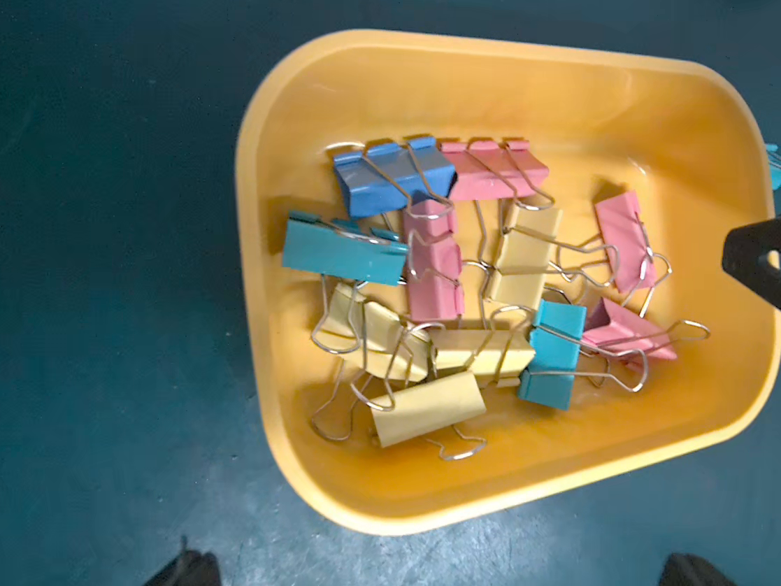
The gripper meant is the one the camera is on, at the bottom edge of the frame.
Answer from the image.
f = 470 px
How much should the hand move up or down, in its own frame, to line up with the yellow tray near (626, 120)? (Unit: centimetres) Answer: You'd move 6.3 cm up.
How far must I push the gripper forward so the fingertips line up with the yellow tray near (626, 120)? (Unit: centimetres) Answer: Looks like 19.3 cm.
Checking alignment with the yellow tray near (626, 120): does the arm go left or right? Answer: Right, I think.
